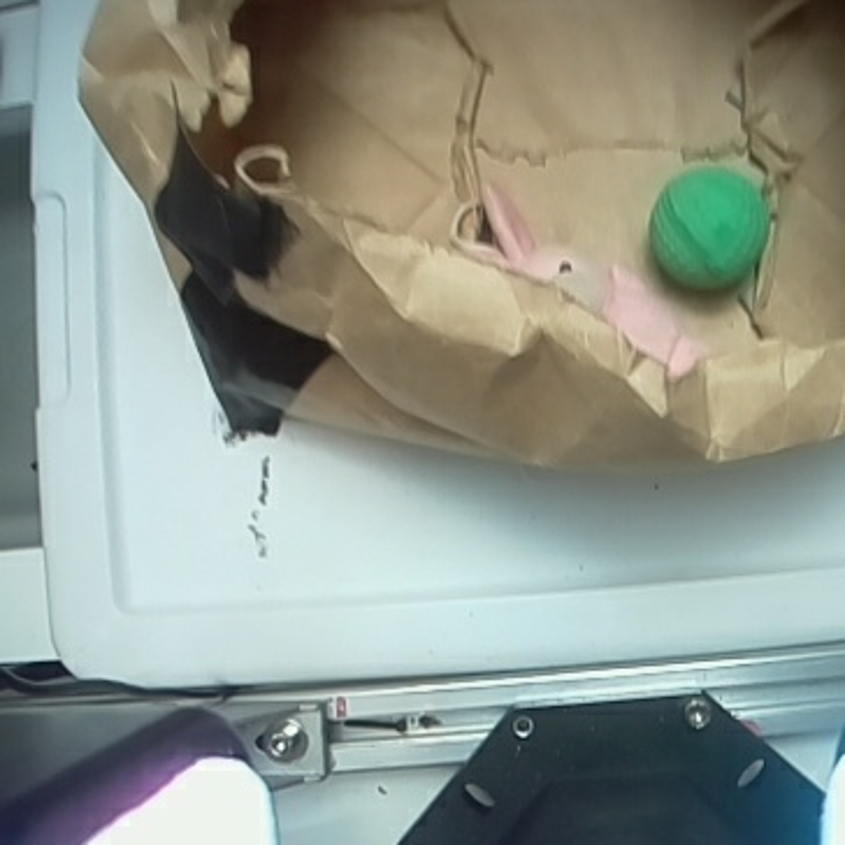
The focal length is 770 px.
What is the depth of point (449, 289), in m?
0.181
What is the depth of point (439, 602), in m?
0.278
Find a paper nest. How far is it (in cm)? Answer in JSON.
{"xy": [514, 381], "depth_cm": 18.8}
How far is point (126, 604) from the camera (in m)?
0.284
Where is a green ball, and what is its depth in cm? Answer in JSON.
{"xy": [713, 230], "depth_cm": 25.6}
